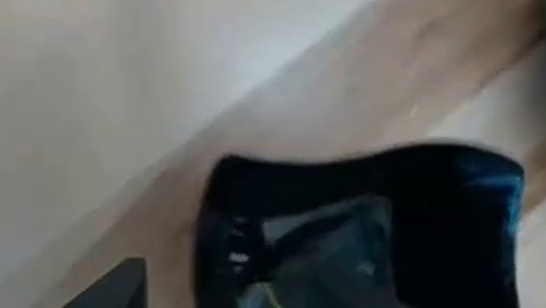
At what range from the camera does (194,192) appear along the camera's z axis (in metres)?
0.161

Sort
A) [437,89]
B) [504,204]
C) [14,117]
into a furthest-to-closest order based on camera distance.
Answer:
[437,89] > [504,204] > [14,117]

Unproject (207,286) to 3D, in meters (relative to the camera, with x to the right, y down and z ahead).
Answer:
(-0.019, 0.039, 0.161)

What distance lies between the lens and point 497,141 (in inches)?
7.66

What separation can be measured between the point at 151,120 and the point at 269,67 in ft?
0.127

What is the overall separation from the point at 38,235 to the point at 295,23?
98 millimetres

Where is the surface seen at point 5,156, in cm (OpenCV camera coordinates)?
(-7.3, 0.0, 14.4)

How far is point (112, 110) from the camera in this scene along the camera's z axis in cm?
15.4

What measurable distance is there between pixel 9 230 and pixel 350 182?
0.100m

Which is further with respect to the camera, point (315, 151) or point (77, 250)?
point (315, 151)

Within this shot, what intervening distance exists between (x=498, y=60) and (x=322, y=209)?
0.256 ft

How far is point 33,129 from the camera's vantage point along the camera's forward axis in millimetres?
146

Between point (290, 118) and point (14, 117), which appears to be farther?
point (290, 118)

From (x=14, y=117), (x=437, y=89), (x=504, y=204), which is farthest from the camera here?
(x=437, y=89)

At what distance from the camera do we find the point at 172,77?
0.159 m

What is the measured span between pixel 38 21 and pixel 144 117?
0.039m

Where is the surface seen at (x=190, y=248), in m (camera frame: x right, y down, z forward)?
(-0.024, 0.028, 0.161)

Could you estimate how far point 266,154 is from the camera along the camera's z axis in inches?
6.64

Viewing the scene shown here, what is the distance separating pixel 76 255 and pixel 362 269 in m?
0.085

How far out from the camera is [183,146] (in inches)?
6.31

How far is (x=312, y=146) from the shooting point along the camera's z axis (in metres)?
0.173

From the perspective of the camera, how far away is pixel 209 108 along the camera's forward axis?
0.535 feet
